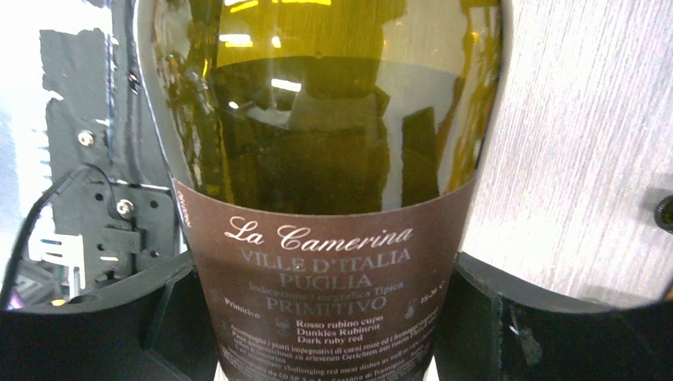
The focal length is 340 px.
Comparing the labelled bottle located at (325, 158) and the spot at (60, 162), the more distant object is the spot at (60, 162).
The distance between the lens and the spot at (61, 82) is 23 cm.
Of the spot at (624, 32) and the spot at (211, 220), the more remote from the camera is the spot at (624, 32).
From where the picture was taken, the spot at (40, 113) is about 24 cm away.
In camera coordinates, the spot at (565, 107) has a depth of 24 cm.
The photo places the spot at (536, 46) at a depth of 23 cm.
The Euclidean distance from the spot at (40, 113) to the labelled bottle located at (325, 158) measures 28 cm.
